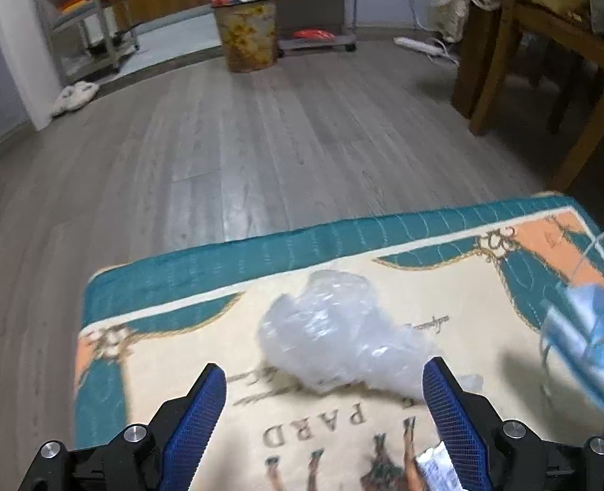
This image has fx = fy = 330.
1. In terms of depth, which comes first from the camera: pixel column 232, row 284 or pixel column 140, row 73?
pixel column 232, row 284
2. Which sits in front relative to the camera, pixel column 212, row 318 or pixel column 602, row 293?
pixel column 602, row 293
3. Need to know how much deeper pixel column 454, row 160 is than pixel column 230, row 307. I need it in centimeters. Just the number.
46.5
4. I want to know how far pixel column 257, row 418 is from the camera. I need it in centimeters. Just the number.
17.5
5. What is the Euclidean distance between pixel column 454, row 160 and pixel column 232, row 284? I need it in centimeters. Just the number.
65.1
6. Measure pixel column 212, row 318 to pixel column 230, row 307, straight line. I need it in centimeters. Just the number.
1.5
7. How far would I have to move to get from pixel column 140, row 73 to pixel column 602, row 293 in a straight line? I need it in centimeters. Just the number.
182.1
